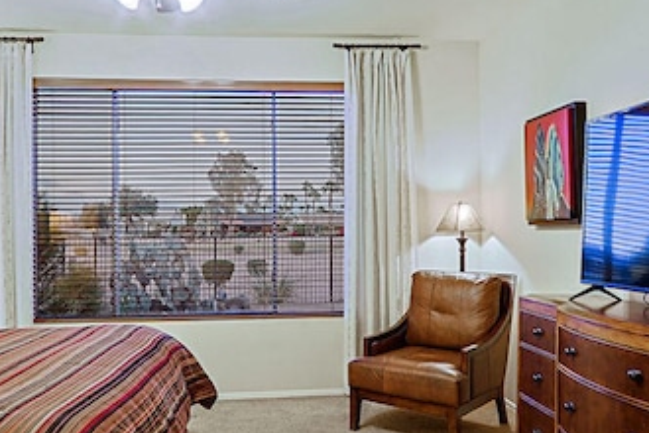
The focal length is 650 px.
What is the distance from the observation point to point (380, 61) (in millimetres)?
4804

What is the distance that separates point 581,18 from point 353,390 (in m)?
2.45

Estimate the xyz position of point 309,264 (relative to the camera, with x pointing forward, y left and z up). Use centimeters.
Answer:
(492, 11, -37)

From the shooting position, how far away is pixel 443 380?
3455 millimetres

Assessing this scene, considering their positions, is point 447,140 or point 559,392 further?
point 447,140

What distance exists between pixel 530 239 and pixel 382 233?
1118mm

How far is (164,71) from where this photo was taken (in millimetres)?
4777

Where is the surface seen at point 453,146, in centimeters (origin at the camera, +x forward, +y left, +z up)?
(494, -98, 53)

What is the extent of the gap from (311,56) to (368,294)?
1.82m

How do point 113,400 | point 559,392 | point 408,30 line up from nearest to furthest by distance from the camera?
point 113,400, point 559,392, point 408,30

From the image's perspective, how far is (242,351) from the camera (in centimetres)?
475

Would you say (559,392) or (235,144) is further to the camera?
(235,144)

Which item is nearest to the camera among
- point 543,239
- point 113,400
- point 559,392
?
point 113,400

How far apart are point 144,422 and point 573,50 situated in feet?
9.53

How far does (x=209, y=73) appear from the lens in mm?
4802

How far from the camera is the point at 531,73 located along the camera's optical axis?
4088mm

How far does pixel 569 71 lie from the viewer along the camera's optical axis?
3.61 meters

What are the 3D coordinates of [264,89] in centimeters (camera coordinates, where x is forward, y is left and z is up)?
(485, 44, 94)

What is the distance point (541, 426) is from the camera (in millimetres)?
3012

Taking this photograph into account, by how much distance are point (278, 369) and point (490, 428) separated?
1.61m

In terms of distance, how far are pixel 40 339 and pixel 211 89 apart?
2535 millimetres

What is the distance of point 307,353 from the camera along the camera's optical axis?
4798mm

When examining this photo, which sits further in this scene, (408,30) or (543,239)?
(408,30)
